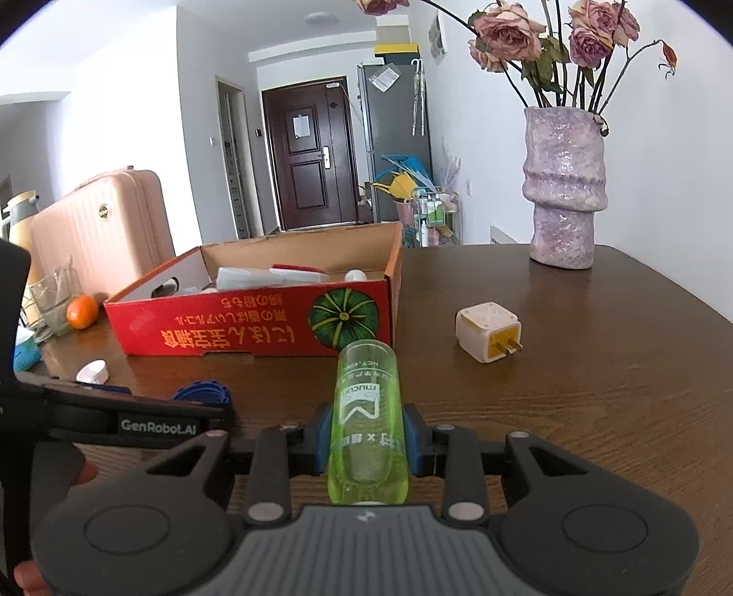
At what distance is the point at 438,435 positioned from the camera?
0.099 m

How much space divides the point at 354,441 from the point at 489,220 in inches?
58.74

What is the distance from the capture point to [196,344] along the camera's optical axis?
1.012 ft

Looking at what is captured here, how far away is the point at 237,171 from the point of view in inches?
131.72

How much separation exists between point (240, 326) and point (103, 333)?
315 mm

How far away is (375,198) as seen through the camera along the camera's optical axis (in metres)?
2.867

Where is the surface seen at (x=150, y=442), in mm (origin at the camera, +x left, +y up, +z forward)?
(102, -52, 129)

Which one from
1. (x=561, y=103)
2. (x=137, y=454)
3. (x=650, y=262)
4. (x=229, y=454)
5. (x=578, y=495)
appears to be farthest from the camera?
(x=650, y=262)

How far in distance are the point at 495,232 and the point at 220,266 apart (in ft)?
3.856

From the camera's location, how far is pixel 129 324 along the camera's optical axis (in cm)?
30.7

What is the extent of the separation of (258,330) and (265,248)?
23.8 cm

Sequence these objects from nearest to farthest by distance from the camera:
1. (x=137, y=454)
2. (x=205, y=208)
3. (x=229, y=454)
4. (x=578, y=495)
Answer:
(x=578, y=495), (x=229, y=454), (x=137, y=454), (x=205, y=208)

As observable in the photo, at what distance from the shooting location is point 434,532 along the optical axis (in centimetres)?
5.1

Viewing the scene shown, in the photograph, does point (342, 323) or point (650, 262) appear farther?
point (650, 262)

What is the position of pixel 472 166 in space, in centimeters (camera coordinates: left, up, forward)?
(-53.2, 84.3, 154.9)

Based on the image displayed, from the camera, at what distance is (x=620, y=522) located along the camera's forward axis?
43 millimetres

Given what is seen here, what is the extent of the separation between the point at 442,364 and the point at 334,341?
91mm

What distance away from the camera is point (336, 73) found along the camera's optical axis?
355.0cm

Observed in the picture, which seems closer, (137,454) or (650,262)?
(137,454)

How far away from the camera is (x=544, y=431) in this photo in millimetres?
192

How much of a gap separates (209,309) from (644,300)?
50.2 cm

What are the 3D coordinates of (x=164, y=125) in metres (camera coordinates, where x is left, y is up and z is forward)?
(1.646, 1.666, 2.021)

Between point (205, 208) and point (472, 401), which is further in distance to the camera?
point (205, 208)
